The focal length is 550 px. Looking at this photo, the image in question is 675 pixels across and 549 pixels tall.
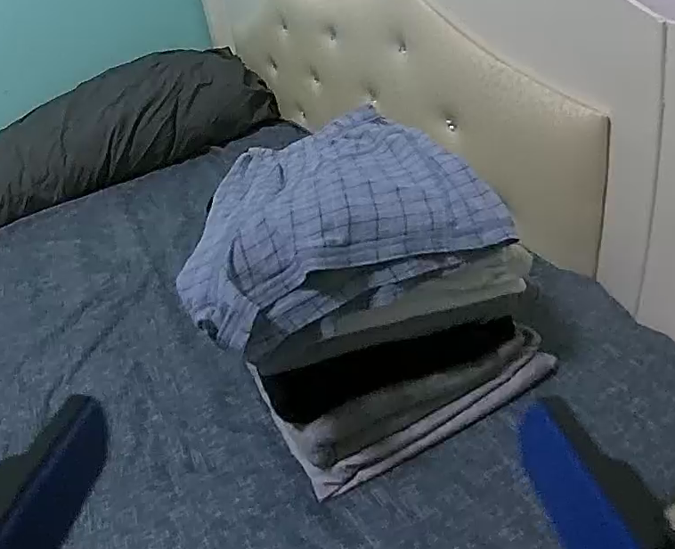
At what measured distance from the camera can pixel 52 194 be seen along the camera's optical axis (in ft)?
3.481

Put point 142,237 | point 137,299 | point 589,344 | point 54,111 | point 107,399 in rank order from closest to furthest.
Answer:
point 589,344 < point 107,399 < point 137,299 < point 142,237 < point 54,111

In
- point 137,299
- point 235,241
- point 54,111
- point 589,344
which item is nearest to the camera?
point 235,241

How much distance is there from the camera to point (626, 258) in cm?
55.6

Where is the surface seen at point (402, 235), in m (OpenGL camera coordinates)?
(0.046, 0.027, -0.379)

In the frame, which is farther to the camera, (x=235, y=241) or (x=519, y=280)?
(x=519, y=280)

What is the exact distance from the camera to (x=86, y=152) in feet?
3.485

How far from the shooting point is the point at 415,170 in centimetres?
41.0

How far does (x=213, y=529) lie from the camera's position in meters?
0.439

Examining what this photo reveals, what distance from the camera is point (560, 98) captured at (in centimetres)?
52.3

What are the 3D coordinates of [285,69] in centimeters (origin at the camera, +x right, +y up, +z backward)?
(-10.6, 42.6, -107.5)

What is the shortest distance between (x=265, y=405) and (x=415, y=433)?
6.86 inches

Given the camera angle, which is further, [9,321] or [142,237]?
[142,237]

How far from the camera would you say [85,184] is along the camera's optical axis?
3.556 feet

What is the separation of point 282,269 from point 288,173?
133mm

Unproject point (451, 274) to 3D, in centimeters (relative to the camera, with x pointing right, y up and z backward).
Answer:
(8.4, 0.0, -39.8)

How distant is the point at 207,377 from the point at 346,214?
0.323 meters

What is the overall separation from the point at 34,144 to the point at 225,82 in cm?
45.5

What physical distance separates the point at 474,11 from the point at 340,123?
0.775 feet

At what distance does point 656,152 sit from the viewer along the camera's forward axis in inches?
18.18

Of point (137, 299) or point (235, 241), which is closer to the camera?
point (235, 241)

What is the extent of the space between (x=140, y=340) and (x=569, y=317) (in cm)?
53.6

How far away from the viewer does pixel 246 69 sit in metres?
1.150
